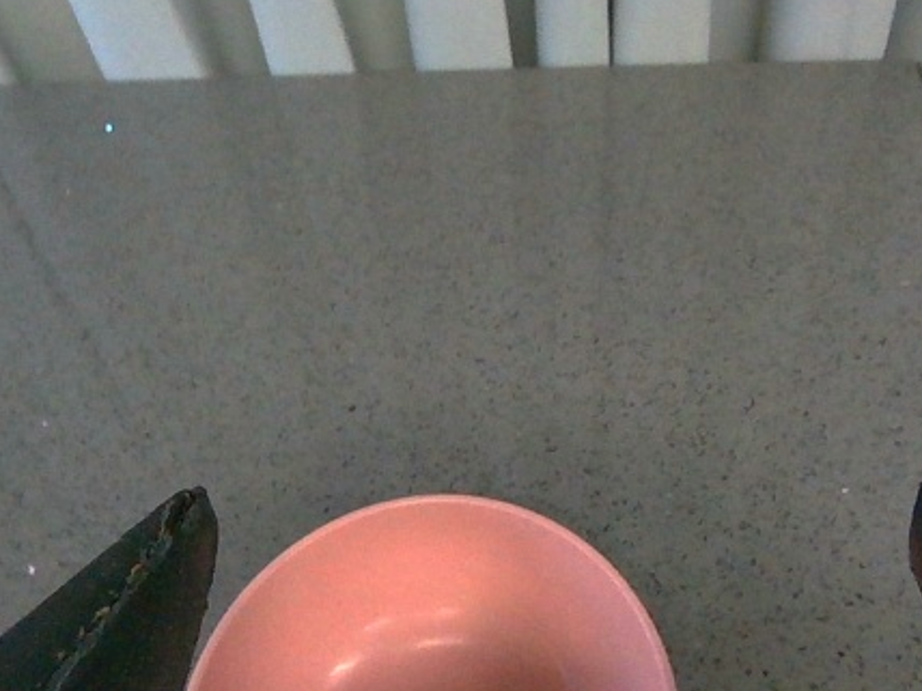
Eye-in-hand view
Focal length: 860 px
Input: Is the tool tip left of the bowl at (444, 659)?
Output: no
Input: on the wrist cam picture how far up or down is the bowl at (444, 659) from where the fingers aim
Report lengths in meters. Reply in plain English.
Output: Estimate: 0.182 m down.
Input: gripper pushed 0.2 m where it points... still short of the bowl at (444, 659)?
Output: no
